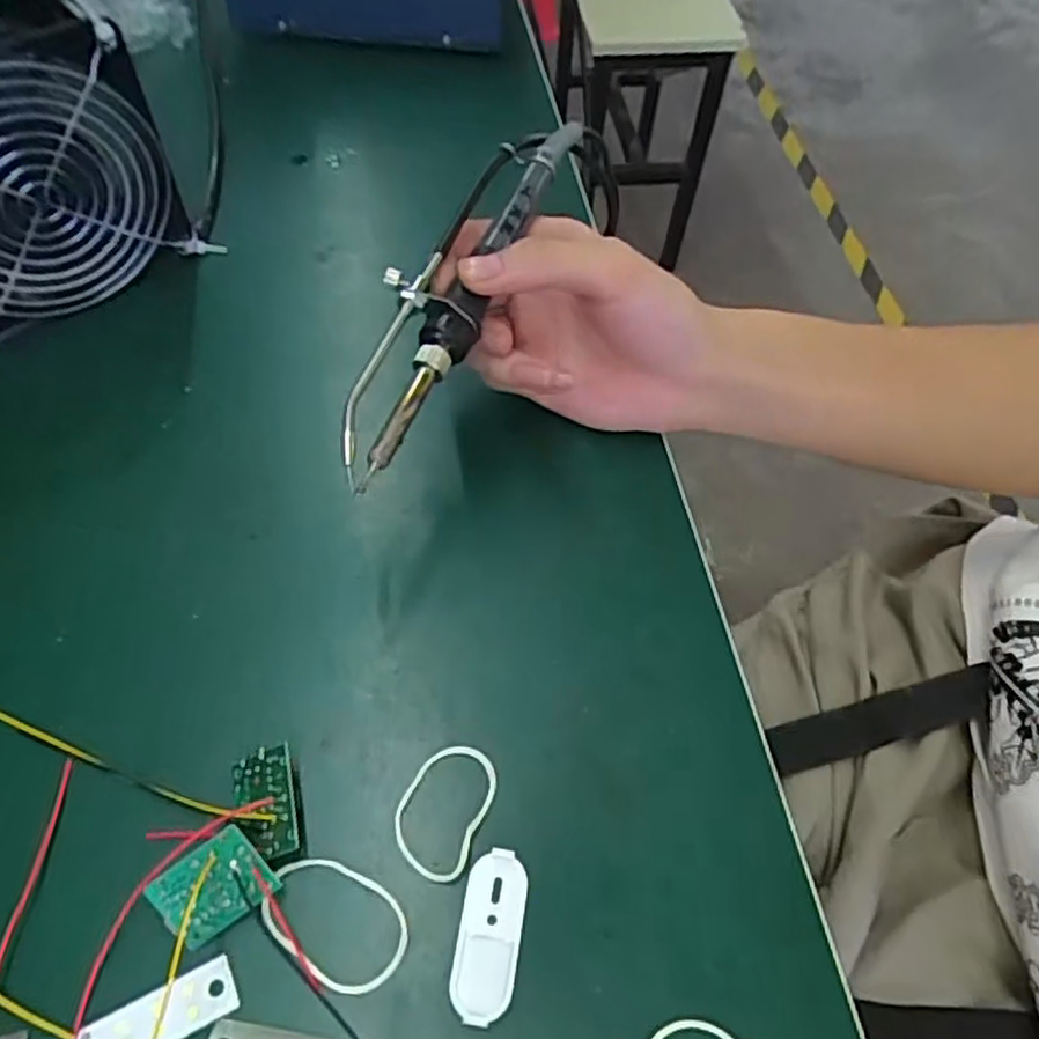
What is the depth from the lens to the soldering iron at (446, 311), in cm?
31.3
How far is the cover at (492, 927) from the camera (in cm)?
25.5
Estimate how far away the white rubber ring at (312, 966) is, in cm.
25.4
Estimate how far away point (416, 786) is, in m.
0.273
